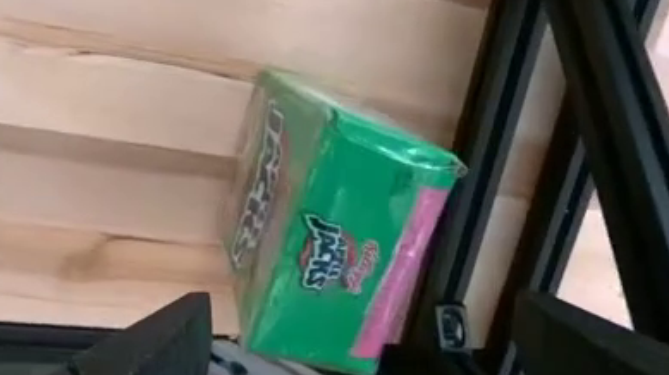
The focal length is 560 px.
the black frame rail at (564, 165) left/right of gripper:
Right
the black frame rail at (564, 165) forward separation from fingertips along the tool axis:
0.18 meters
